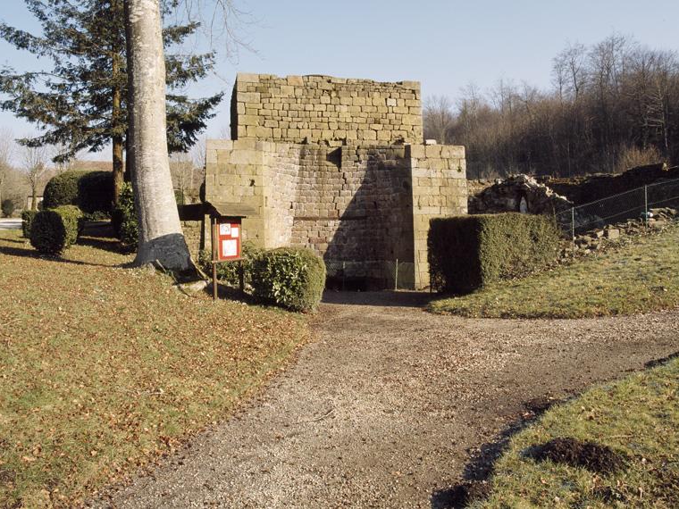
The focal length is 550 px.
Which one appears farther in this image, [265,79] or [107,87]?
[107,87]

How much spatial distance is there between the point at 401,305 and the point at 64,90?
49.7 ft

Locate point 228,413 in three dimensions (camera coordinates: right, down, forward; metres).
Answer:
(-1.17, 1.67, 5.77)

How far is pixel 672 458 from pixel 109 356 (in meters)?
5.65

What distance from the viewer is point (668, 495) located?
3548mm

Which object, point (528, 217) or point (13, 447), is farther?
point (528, 217)

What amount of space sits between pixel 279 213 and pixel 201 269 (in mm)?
3718

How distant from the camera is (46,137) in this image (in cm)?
1993

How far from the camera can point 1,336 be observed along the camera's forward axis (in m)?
6.18

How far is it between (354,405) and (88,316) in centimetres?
402

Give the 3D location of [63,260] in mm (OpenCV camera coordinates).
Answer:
(-6603, 139, 13155)

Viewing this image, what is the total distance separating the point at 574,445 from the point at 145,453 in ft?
11.5

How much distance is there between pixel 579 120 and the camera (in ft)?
161

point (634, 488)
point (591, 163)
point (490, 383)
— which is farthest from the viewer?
point (591, 163)

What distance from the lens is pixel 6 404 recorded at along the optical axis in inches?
190

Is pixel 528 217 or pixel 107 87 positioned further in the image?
pixel 107 87

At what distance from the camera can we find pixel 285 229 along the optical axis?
16224 mm

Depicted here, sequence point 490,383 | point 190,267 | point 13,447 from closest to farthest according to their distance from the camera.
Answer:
point 13,447
point 490,383
point 190,267

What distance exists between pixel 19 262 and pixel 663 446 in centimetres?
1123

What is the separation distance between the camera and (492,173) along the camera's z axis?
48.4m

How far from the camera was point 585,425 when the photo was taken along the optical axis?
15.4 ft

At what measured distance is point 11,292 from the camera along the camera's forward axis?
797 cm

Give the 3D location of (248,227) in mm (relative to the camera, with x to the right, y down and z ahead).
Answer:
(-2443, -734, 14782)
